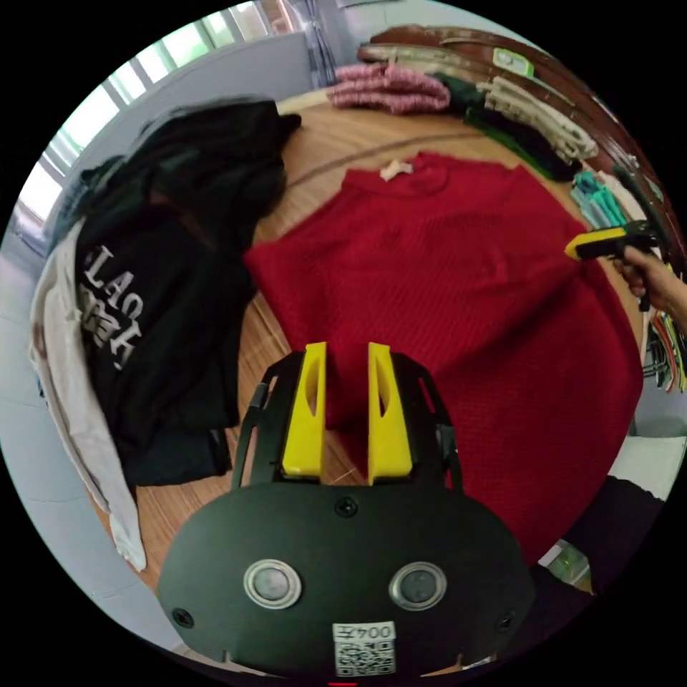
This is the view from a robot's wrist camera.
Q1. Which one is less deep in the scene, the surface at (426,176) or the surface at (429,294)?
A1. the surface at (429,294)

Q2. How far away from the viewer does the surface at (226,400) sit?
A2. 7.6 inches

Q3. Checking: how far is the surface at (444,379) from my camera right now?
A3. 6.9 inches

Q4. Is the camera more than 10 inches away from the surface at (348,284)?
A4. no

